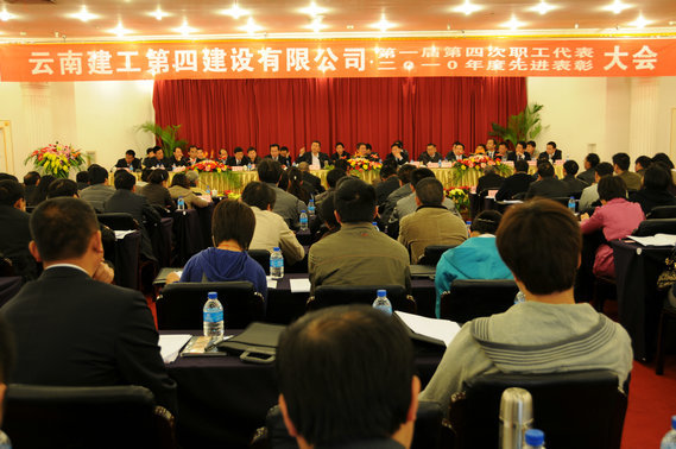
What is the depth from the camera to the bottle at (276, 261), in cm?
380.0
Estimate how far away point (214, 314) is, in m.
2.466
